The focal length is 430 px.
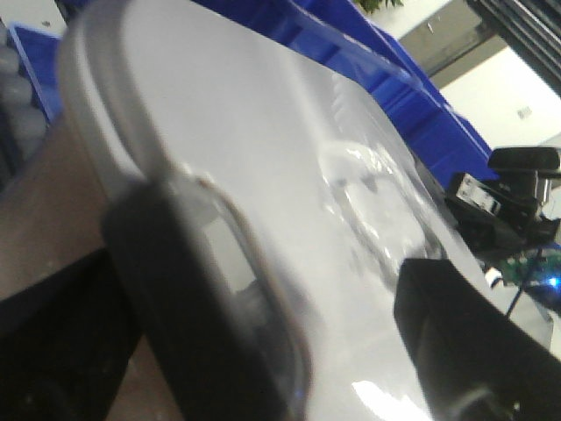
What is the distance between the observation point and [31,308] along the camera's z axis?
0.080 meters

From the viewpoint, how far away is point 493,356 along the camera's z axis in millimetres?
74

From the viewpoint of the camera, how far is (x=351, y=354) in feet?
0.474

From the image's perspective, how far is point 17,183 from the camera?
0.469 ft

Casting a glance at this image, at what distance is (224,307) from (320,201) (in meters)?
0.086

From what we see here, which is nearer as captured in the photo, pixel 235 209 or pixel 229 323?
pixel 229 323

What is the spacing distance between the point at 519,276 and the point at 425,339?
378 mm

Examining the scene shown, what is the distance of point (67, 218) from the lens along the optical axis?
0.411 feet

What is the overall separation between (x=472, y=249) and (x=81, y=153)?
1.089 ft

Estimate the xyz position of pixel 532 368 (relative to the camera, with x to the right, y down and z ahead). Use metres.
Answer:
(0.041, 0.028, 0.069)

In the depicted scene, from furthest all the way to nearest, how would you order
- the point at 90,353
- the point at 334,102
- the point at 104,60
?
the point at 334,102, the point at 104,60, the point at 90,353

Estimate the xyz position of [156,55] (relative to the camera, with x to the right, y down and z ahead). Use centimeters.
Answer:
(-3.3, -3.9, 12.7)

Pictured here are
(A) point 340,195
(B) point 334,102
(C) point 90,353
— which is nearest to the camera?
(C) point 90,353

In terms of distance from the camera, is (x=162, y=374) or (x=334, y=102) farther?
(x=334, y=102)

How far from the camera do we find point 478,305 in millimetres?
89

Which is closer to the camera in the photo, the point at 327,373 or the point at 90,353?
the point at 90,353

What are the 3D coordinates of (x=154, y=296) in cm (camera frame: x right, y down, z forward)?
(-2.6, 2.4, 9.8)

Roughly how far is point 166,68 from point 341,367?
0.107 meters

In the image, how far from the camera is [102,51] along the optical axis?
0.114 meters

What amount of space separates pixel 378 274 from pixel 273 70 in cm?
10.3

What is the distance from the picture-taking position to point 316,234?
0.522 ft

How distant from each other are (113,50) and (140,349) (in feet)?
0.252

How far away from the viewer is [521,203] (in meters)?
0.384
